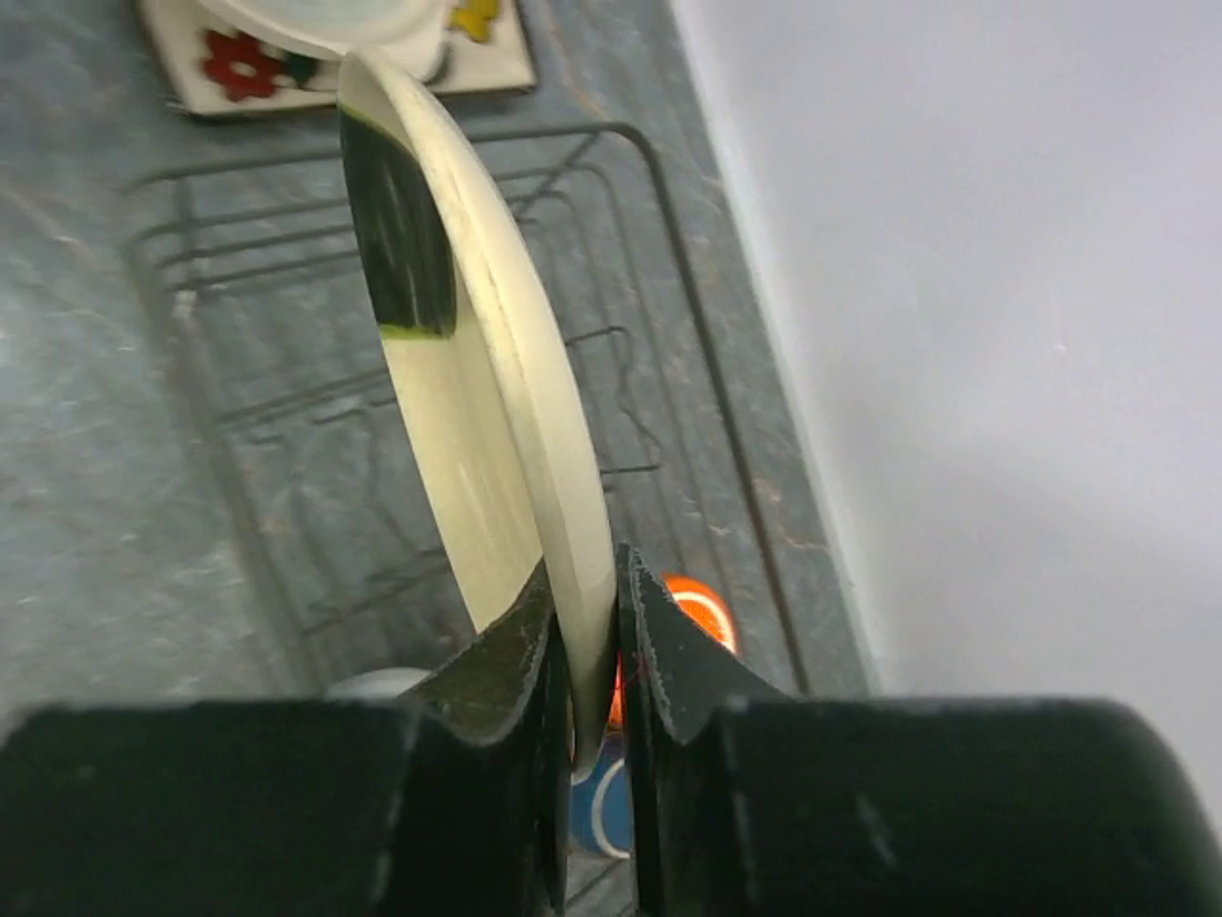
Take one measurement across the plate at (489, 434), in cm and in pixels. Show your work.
Physical size ≈ 12.0 cm
Edge pixels: (386, 56), (596, 757)
Size in pixels = √((596 - 386)² + (757 - 56)²) = 732 px
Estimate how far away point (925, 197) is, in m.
0.491
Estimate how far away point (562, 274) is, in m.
0.483
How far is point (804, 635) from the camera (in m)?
0.602
